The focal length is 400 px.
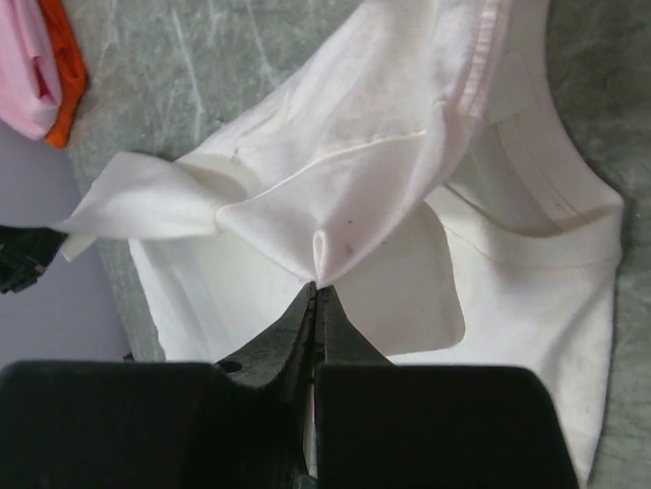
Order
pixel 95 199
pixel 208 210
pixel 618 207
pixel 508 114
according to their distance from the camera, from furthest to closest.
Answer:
pixel 95 199, pixel 208 210, pixel 508 114, pixel 618 207

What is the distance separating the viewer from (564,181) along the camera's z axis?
8.31 inches

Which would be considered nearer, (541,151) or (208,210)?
(541,151)

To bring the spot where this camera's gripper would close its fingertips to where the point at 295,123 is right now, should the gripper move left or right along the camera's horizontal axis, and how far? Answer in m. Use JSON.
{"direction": "left", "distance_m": 0.025}

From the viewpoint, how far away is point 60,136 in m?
0.663

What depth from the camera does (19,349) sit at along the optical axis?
0.730m

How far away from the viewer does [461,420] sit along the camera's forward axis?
0.101ft

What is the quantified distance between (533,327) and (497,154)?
0.355ft

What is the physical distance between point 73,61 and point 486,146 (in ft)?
1.926

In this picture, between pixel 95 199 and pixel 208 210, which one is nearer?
pixel 208 210

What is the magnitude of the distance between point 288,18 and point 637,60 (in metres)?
0.226

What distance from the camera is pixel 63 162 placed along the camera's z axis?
2.469 feet

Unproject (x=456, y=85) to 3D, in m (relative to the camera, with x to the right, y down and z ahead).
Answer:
(0.059, -0.076, 0.193)

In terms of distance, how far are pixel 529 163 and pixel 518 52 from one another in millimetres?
58

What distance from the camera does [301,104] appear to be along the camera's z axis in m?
0.305

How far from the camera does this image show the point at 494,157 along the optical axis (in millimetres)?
231

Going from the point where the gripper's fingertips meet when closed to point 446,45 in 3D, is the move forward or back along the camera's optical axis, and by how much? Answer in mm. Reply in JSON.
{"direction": "forward", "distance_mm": 53}

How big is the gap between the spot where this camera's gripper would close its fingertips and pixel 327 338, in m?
0.058

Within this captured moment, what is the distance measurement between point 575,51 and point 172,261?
51.6cm

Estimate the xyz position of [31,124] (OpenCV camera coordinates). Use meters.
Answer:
(-0.485, -0.189, 0.634)

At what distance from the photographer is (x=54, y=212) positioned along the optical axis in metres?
0.749

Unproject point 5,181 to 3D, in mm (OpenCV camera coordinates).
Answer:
(-579, -107, 697)

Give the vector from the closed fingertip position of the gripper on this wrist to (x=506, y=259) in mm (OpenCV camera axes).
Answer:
(111, -8, 95)

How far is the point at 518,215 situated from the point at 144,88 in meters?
0.438

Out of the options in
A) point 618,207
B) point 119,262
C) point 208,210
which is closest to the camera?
point 618,207

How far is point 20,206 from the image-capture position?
0.714m

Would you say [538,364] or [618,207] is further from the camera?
[538,364]
